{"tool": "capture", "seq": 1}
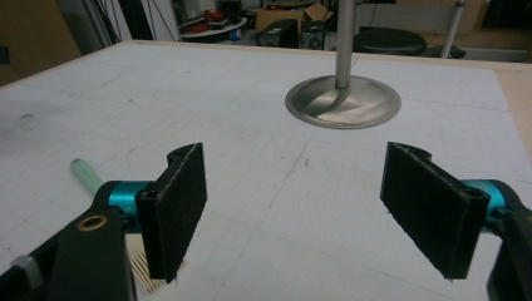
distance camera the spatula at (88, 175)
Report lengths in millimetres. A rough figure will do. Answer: 278
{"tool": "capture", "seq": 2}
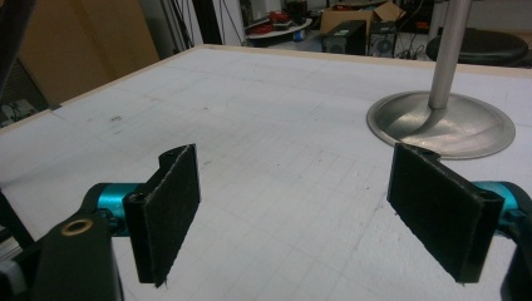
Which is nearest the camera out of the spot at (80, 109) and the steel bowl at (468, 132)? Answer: steel bowl at (468, 132)
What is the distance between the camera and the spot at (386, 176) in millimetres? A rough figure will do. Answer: 257
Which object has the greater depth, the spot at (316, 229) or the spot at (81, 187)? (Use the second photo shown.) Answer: spot at (81, 187)
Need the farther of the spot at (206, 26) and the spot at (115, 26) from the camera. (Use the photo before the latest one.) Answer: spot at (206, 26)
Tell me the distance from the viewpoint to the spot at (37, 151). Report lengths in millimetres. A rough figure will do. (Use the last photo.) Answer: 403
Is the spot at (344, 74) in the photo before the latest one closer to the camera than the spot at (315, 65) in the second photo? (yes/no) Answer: yes
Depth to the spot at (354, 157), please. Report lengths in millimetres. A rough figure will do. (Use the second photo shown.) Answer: 285
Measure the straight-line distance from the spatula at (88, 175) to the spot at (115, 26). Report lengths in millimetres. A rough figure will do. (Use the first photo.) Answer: 1357
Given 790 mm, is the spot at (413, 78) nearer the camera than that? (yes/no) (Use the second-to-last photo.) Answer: yes
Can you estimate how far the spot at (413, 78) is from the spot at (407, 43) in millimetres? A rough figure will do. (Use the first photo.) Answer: 865
